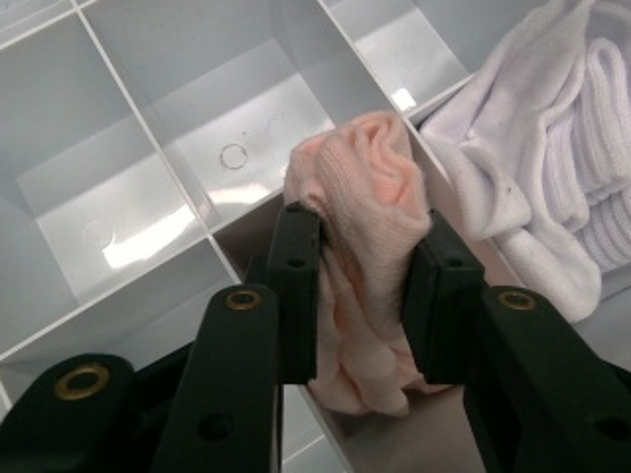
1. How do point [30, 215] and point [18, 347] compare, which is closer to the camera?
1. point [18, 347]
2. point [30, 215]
1
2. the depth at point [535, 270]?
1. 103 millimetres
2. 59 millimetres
1
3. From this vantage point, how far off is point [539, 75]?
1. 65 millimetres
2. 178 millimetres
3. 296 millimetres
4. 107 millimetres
4
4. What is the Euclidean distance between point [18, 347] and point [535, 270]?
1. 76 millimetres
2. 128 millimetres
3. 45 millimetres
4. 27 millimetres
2
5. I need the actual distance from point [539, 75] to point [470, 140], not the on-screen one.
24 millimetres
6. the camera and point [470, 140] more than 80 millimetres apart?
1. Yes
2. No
1
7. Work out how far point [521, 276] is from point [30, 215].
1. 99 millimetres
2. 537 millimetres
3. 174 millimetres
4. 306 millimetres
3
